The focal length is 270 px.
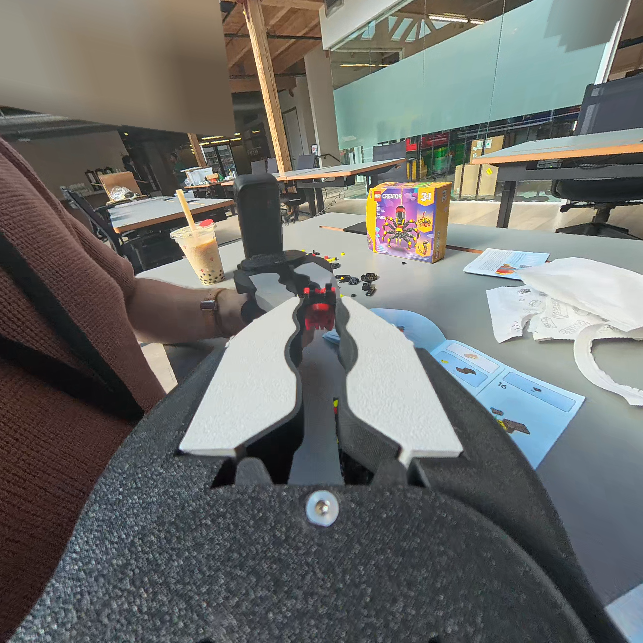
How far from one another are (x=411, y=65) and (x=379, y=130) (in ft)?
3.01

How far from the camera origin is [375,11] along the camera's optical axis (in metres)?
3.68

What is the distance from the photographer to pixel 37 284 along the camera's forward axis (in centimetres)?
17.5

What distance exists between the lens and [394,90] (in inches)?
158.79

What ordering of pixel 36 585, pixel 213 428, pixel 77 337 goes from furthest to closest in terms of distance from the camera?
pixel 77 337 → pixel 36 585 → pixel 213 428

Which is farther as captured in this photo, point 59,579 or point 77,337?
point 77,337

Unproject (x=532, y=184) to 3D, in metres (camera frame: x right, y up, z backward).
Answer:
(2.889, 1.876, -3.691)

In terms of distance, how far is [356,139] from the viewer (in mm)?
4949

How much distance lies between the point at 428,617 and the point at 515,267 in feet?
1.76

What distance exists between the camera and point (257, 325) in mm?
104

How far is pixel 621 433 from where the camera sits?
213 mm

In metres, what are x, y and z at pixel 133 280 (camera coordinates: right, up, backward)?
(-0.269, 0.058, -0.385)

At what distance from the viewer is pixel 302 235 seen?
34.87 inches

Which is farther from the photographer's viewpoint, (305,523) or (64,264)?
(64,264)

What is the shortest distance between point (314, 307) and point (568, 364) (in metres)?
0.30

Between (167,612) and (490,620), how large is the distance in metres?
0.05

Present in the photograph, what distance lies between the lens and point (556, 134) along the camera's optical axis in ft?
9.78
